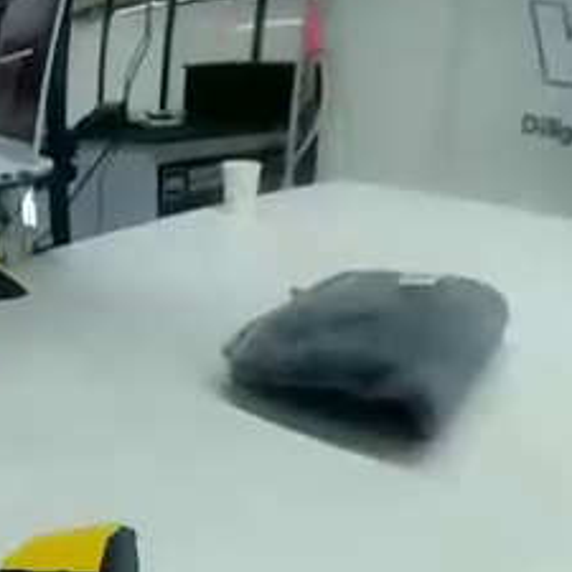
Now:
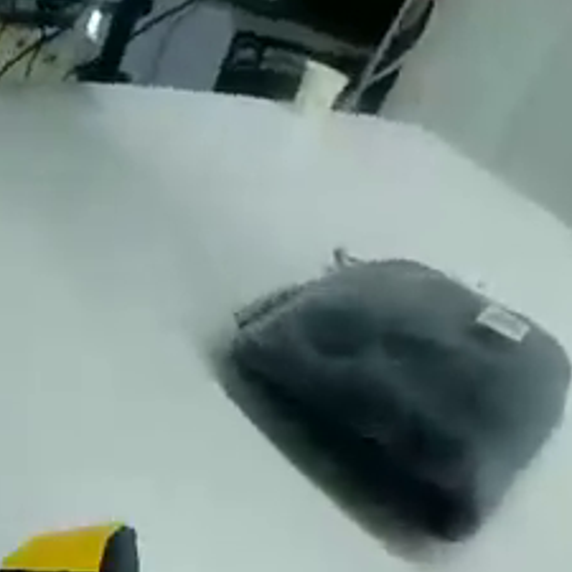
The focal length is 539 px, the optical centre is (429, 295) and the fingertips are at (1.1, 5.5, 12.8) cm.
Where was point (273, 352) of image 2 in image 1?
[254, 361]
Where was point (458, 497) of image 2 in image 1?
[413, 403]
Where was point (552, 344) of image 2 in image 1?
[473, 283]
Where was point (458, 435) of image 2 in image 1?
[393, 359]
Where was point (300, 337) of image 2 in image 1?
[268, 342]
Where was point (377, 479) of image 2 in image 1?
[361, 417]
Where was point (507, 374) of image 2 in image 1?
[440, 313]
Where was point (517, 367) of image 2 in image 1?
[446, 305]
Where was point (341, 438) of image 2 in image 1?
[321, 398]
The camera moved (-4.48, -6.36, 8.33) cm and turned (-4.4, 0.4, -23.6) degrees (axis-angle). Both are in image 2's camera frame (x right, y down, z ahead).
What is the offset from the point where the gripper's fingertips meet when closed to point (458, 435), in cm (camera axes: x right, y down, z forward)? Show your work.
Match in image 1: (393, 359)
Lens distortion: small
Corrected for the turn = (393, 359) rotated by (4.4, -0.4, 23.6) degrees = (375, 298)
Parallax in y = 298 - 435 = -137 px
Pixels from centre = 298 - 295 = 3 px
Depth = (focal length * move down - pixels from centre * move ahead) / parallax = (539 * (-6.36) - 3 * 8.33) / (-137) = (-3428.04 - 24.99) / (-137) = -3453.03 / (-137) = 25.2 cm
Right of the camera ≈ 1.4 cm
Down from the camera ≈ 6.8 cm
From the fingertips = (right, down, depth) - fingertips = (1.4, 6.8, 25.2) - (1.1, 5.5, 12.8) = (0.3, 1.3, 12.4) cm
Would the fingertips close on that exact spot? no
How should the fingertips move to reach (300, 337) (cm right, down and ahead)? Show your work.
Match in image 1: (268, 342)
Lens distortion: small
Corrected for the turn = (268, 342) rotated by (4.4, -0.4, 23.6) degrees = (267, 232)
Parallax in y = 232 - 337 = -105 px
Pixels from centre = 232 - 295 = -63 px
Depth = (focal length * move down - pixels from centre * move ahead) / parallax = (539 * (-6.36) - (-63) * 8.33) / (-105) = (-3428.04 - (-524.79)) / (-105) = -2903.25 / (-105) = 27.6 cm
Right of the camera = (x - centre x) * depth / focal length = (300 - 429) * 27.6 / 539 = -6.6 cm
Down from the camera = (y - centre y) * depth / focal length = (337 - 295) * 27.6 / 539 = 2.2 cm
From the fingertips = (right, down, depth) - fingertips = (-6.6, 2.2, 27.6) - (1.1, 5.5, 12.8) = (-7.7, -3.3, 14.8) cm
Would the fingertips close on that exact spot? no
